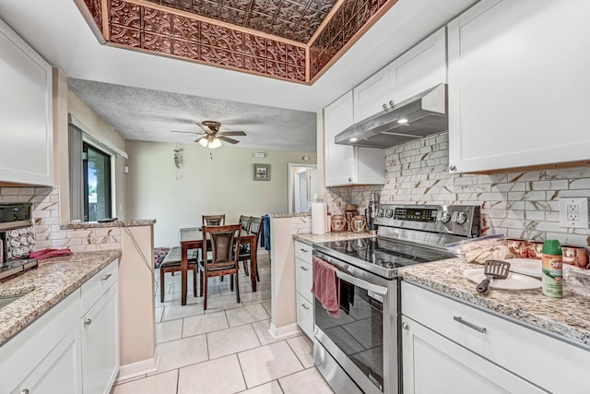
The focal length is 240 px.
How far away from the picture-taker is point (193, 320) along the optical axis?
2492 mm

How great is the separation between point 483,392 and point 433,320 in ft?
0.79

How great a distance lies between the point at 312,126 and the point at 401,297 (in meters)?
3.10

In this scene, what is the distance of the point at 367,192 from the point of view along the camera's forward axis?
244 cm

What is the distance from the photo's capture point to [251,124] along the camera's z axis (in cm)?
369

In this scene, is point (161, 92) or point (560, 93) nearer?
point (560, 93)

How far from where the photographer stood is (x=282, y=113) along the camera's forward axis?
320 centimetres

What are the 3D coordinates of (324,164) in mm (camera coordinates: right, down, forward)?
(300, -333, 2527)

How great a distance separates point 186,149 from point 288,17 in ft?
12.5

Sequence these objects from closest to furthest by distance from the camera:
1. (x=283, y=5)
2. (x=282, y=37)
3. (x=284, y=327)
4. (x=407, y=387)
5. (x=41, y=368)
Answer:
(x=41, y=368), (x=407, y=387), (x=283, y=5), (x=282, y=37), (x=284, y=327)

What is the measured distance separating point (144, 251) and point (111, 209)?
2.80m

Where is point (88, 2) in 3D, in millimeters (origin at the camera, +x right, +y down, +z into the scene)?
(-1012, -955, 1201)

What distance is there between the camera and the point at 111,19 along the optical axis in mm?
1367

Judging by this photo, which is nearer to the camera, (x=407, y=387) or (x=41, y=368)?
(x=41, y=368)

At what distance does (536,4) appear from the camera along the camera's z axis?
95 cm

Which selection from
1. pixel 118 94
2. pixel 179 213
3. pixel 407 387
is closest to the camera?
pixel 407 387

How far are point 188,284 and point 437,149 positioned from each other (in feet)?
11.3

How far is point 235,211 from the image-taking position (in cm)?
515

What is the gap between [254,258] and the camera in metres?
3.26

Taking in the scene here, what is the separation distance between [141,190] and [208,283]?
2375mm

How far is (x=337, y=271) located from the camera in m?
1.50

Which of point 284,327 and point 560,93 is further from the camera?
point 284,327

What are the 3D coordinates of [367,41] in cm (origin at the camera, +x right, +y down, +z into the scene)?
(42, -90, 142)
